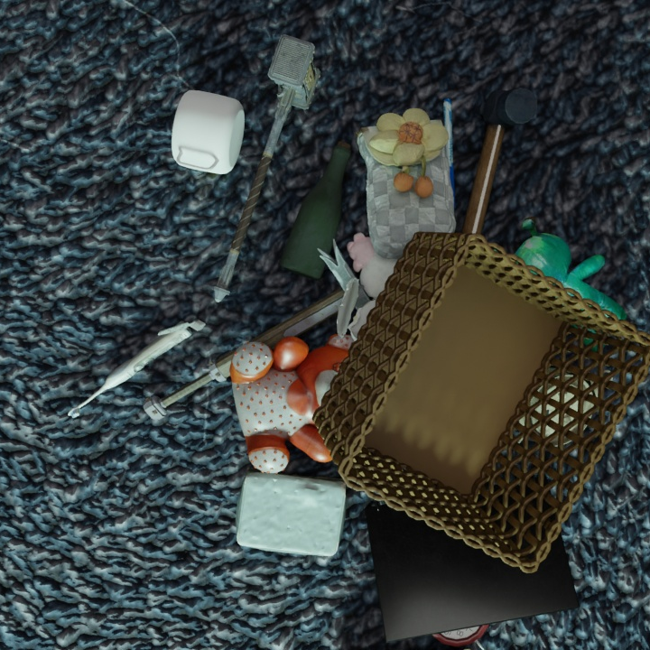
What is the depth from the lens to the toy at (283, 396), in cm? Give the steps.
Edges: (284, 337), (284, 469)
Real span across the view ~ 16.0 cm
Span in pixels = 469 - 337 = 132 px
Focal length ~ 830 px
Distance = focal length * real span / span in pixels = 830 * 16.0 / 132 = 100.6 cm
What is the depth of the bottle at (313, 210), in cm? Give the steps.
Edges: (343, 141), (299, 273)
Real span across the view ~ 17.4 cm
Span in pixels = sqrt((343 - 299)**2 + (273 - 141)**2) = 139 px
Distance = focal length * real span / span in pixels = 830 * 17.4 / 139 = 103.9 cm
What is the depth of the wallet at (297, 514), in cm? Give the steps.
Edges: (238, 506), (343, 519)
Real span across the view ~ 13.2 cm
Span in pixels = sqrt((343 - 238)**2 + (519 - 506)**2) = 106 px
Distance = focal length * real span / span in pixels = 830 * 13.2 / 106 = 103.4 cm
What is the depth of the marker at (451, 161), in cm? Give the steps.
Edges: (448, 98), (453, 207)
Real span across the view ~ 14.0 cm
Span in pixels = sqrt((453 - 448)**2 + (207 - 98)**2) = 109 px
Distance = focal length * real span / span in pixels = 830 * 14.0 / 109 = 106.6 cm
